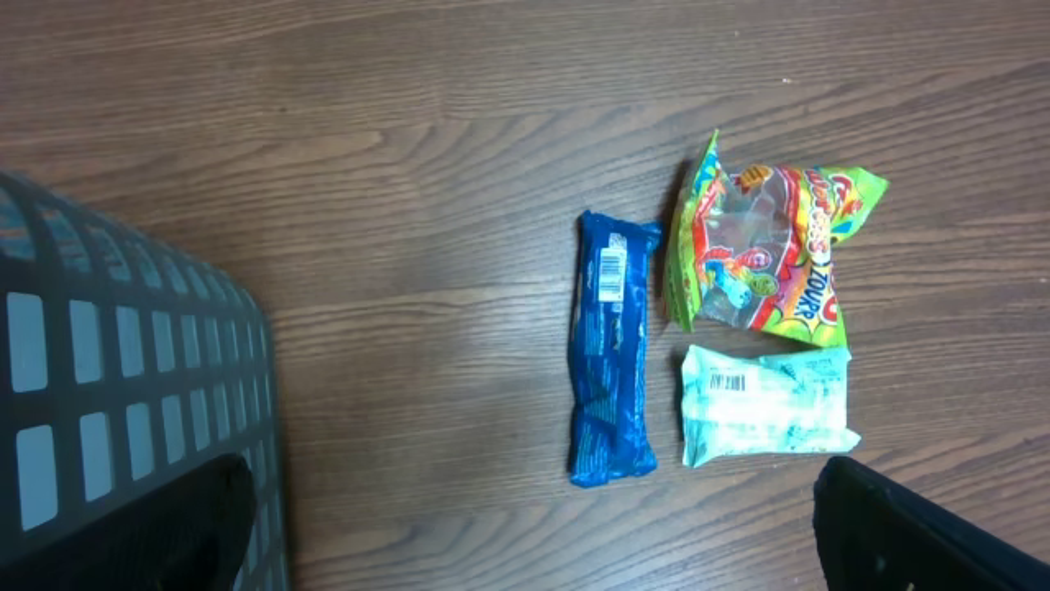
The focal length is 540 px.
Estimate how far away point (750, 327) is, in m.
0.394
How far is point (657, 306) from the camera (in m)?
0.392
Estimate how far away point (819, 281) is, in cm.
36.5
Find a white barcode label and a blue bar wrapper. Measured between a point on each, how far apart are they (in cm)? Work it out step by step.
White barcode label: pixel (614, 255), depth ≈ 36.2 cm
Blue bar wrapper: pixel (611, 453), depth ≈ 35.4 cm
Offset across the image ≈ 13.3 cm
Depth offset = 36.2 - 35.4 = 0.8 cm
Straight-line distance = √(offset across the image² + depth offset²) = √(13.3² + 0.8²) = 13.3 cm
